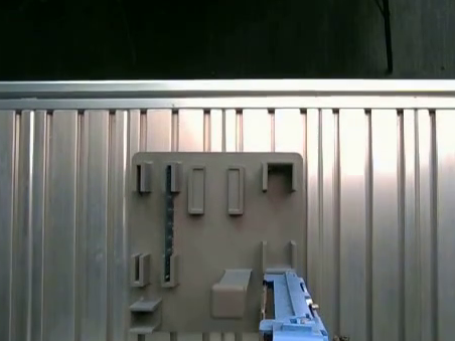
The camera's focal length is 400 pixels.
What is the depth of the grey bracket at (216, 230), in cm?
48.1
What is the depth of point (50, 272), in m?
0.489
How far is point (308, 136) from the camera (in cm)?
49.1
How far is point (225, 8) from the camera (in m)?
1.317
